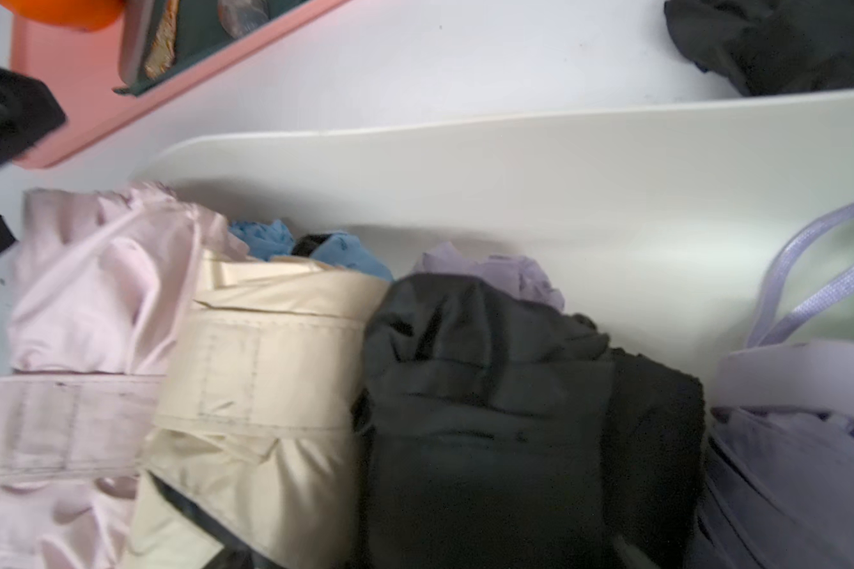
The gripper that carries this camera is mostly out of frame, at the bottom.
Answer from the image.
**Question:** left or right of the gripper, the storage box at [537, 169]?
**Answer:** Right.

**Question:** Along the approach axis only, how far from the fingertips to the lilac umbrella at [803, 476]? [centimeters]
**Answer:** 2.8 cm.

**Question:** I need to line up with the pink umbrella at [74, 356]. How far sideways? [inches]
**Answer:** Left: 4.6 in.

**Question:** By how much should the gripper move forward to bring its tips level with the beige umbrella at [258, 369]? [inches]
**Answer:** 1.4 in.

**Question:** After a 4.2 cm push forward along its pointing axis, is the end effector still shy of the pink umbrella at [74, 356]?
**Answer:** Yep.

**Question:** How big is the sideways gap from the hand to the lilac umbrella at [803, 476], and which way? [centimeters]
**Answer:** Right: 10.6 cm.

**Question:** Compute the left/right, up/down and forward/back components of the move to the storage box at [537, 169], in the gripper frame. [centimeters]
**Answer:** Right: 4.7 cm, up: 6.1 cm and forward: 12.7 cm.

